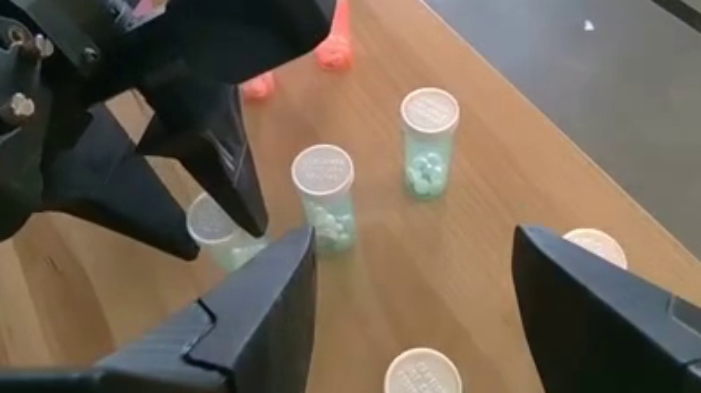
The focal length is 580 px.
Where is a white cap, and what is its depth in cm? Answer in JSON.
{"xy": [324, 165], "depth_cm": 25.0}
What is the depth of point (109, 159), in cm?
23.3
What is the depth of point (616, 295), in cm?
7.6
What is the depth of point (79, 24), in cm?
17.9
